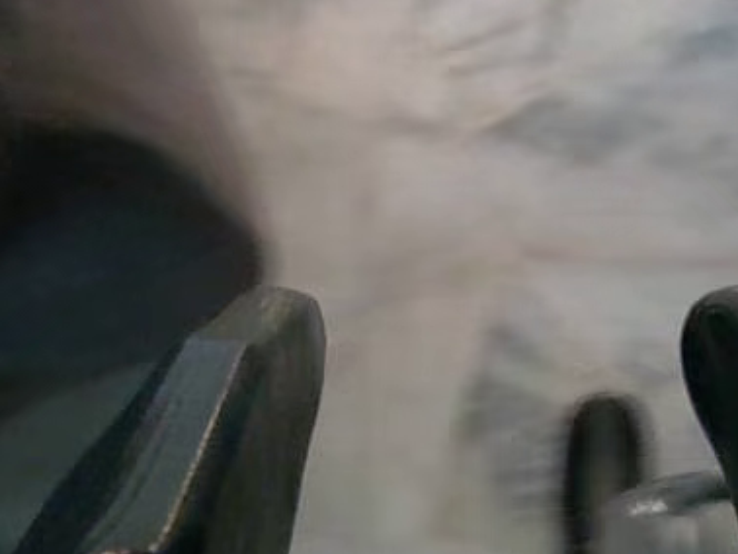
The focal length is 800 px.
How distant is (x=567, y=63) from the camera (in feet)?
2.120

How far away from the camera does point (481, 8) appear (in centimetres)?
67.1

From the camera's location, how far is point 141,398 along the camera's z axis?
7.3cm

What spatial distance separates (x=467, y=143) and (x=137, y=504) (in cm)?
61.1

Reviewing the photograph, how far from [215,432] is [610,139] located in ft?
2.025

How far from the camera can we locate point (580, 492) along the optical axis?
61.1cm

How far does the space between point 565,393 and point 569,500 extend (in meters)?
0.084

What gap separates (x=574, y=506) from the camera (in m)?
0.608

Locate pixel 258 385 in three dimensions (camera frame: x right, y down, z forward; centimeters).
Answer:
(-1.0, 1.0, 7.6)

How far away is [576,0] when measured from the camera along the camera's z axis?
2.153 feet

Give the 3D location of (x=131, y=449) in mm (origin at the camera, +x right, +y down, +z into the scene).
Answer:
(-19, 14, 67)

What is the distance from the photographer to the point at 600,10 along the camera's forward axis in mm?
654

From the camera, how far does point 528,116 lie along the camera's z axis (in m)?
0.644

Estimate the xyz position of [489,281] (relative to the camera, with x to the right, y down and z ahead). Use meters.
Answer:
(0.098, 0.004, 0.635)

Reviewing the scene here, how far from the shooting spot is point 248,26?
0.772m

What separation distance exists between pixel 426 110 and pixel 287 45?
164 mm
